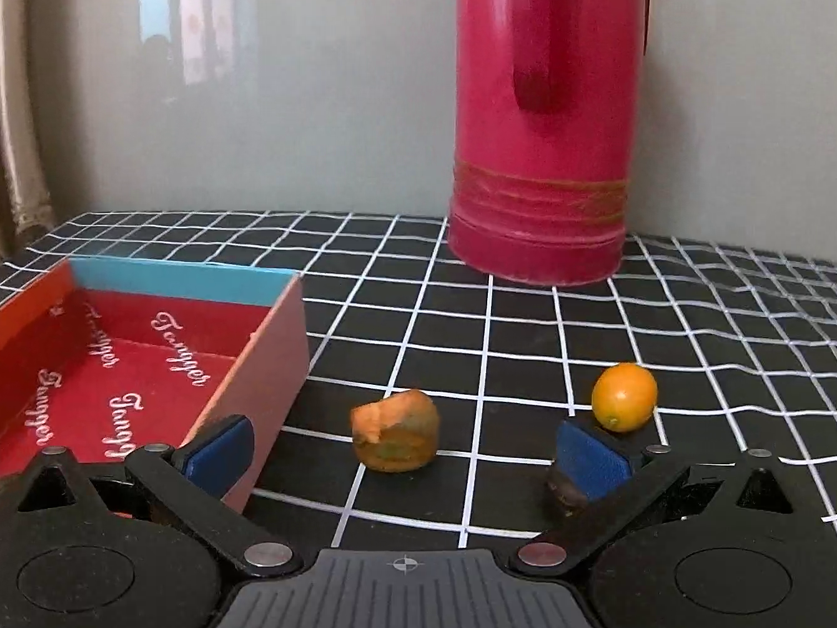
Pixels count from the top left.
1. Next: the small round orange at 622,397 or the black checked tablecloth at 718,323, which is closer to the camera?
The small round orange
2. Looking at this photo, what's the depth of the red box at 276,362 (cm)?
19.4 cm
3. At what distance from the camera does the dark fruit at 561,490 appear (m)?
0.156 m
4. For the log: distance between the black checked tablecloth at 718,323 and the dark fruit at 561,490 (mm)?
211 mm
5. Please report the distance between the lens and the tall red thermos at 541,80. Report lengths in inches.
9.5 in
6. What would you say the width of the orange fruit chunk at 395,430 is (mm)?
35 mm
